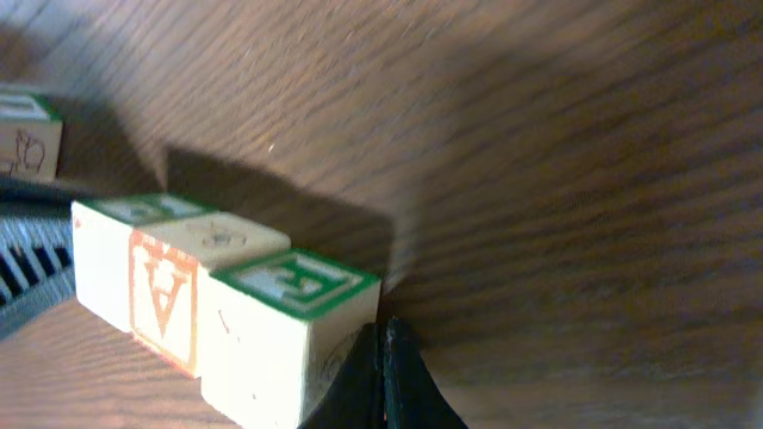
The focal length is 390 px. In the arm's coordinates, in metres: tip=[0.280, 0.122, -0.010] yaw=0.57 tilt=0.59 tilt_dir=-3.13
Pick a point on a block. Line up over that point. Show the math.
Block: at (30, 120)
Spot straight below the gripper: (377, 354)
Error right in the picture ≈ -0.160 m
Error up in the picture ≈ 0.063 m
Picture right, in the arm's axes = (cos(yaw), sin(yaw)) = (cos(0.57), sin(0.57)) = (0.842, 0.540)
Picture up, in the arm's axes = (-sin(yaw), cos(yaw)) = (-0.540, 0.842)
Move = error right * picture right + error up * picture up = -0.160 * (0.842, 0.540) + 0.063 * (-0.540, 0.842) = (-0.169, -0.033) m
Goal = tip + move = (0.280, 0.122) + (-0.169, -0.033) = (0.111, 0.089) m
Length of the move = sqrt((-0.169)^2 + (-0.033)^2) = 0.172 m
Lined up already (within 0.02 m)? 0.172 >= 0.02, so no
